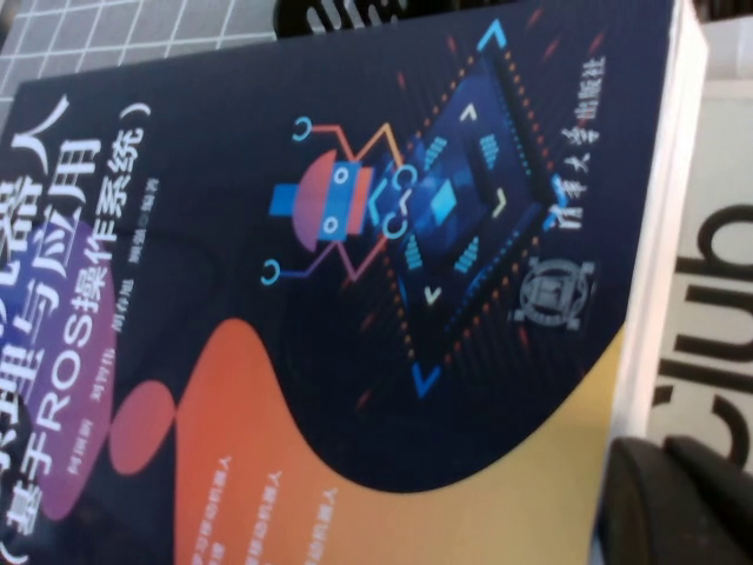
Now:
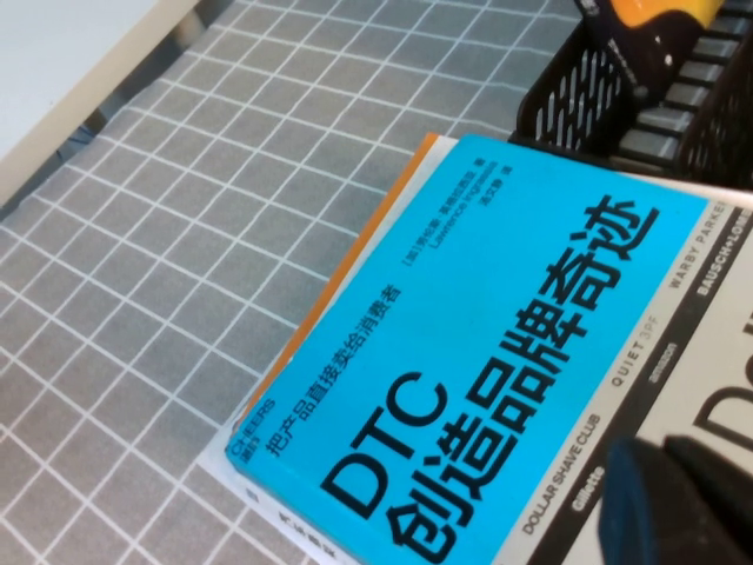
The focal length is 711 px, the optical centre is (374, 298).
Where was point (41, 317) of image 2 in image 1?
out of view
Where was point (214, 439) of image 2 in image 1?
hidden
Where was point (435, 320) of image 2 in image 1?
hidden
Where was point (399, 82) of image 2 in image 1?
[211, 16]
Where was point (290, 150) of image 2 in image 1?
hidden
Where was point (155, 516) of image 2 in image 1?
out of view
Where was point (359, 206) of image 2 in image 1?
hidden
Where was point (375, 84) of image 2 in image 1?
[187, 27]
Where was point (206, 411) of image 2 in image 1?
hidden
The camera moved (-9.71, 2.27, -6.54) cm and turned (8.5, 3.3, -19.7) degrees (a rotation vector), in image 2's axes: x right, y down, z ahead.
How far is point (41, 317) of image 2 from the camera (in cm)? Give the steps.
In image 1: out of view, so can't triangulate
Depth by eye ~ 54.0 cm
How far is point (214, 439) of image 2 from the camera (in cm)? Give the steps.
In image 1: hidden, so can't triangulate
Depth by eye ~ 43.7 cm
